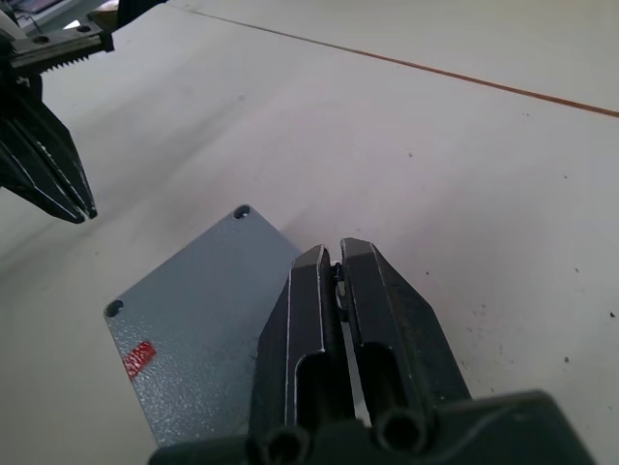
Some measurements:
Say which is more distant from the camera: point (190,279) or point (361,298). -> point (190,279)
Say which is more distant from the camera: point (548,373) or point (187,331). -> point (548,373)
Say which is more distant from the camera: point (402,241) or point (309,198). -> point (309,198)
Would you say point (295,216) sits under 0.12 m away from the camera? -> no
